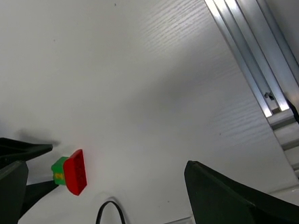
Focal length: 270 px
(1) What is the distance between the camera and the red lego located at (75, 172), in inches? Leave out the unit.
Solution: 15.3
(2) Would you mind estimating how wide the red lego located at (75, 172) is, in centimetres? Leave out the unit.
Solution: 3.2
